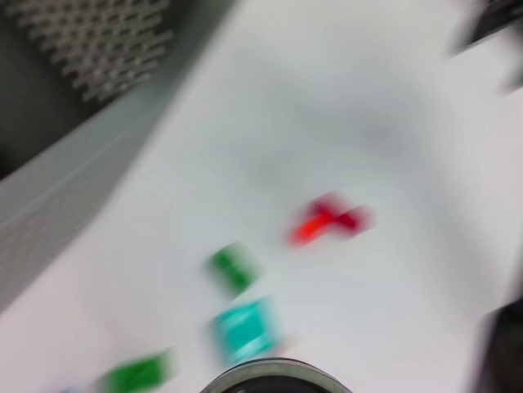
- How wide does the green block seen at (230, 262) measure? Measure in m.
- Approximately 0.032 metres.
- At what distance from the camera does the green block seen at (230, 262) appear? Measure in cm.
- The depth is 34.6 centimetres.
